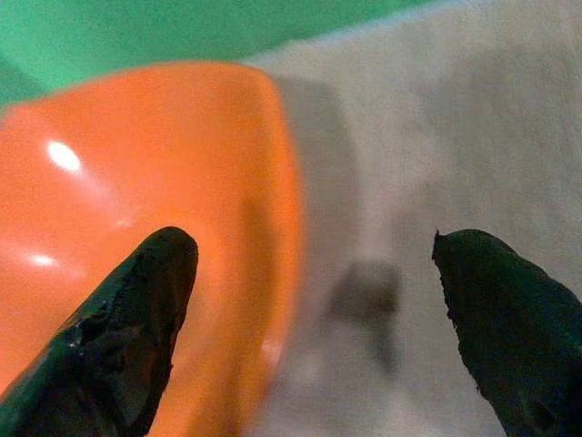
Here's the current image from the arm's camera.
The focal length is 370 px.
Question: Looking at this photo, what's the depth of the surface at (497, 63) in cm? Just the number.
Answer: 16.6

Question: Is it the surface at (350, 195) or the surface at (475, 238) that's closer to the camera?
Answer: surface at (475, 238)

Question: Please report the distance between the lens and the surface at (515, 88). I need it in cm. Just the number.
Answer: 15.8

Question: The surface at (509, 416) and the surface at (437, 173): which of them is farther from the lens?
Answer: surface at (437, 173)

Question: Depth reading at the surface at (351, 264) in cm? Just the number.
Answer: 15.3

